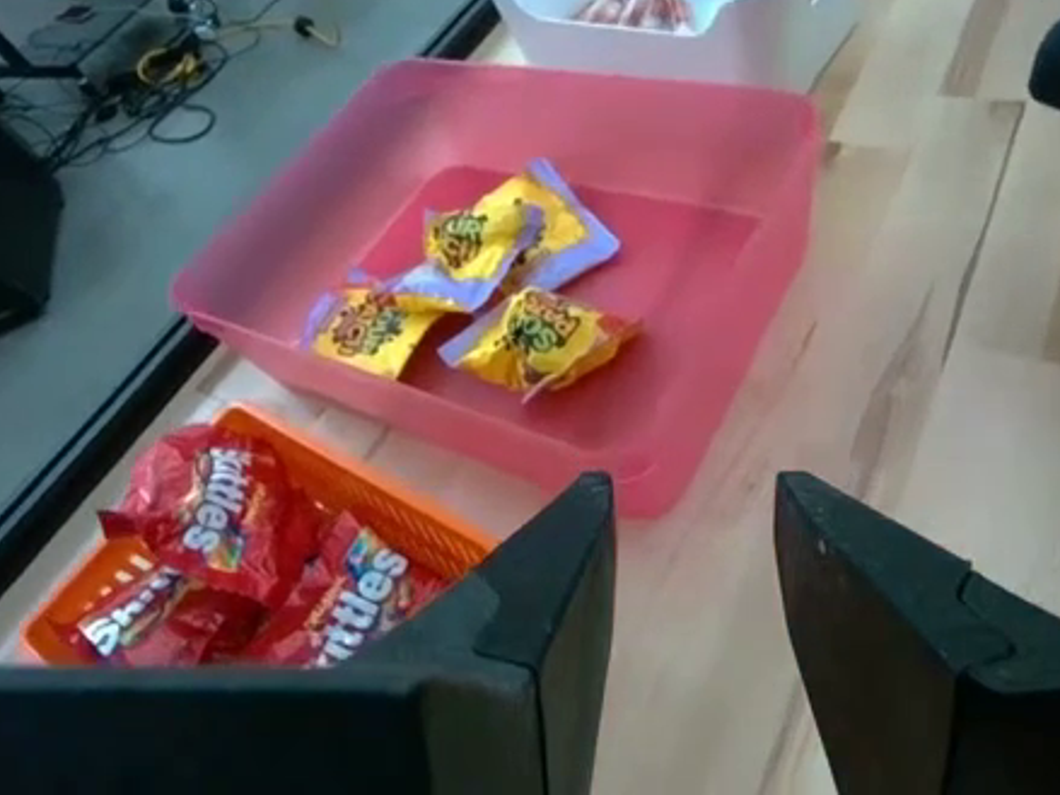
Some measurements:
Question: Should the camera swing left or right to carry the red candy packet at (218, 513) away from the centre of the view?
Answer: right

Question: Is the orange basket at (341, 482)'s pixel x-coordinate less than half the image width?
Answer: yes

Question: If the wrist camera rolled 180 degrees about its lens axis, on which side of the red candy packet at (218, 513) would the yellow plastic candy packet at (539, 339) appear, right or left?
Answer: left

